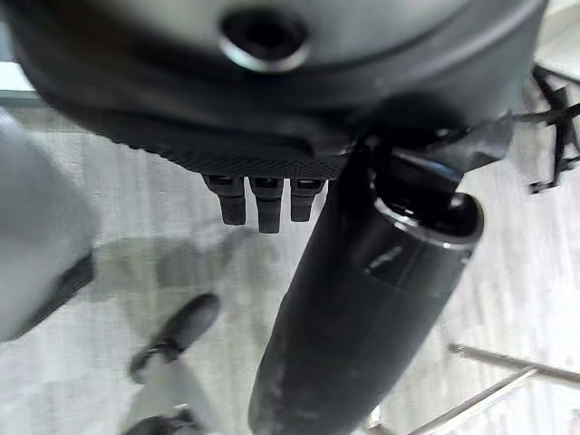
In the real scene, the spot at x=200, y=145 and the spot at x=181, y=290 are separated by 596 millimeters, point to point.
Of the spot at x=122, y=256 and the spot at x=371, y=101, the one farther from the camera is the spot at x=122, y=256.
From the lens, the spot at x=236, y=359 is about 613 millimeters away.
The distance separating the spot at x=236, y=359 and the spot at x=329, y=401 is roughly 612 millimeters.
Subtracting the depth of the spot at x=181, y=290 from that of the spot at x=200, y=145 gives -526 millimeters.
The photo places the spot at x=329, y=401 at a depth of 74 millimeters.
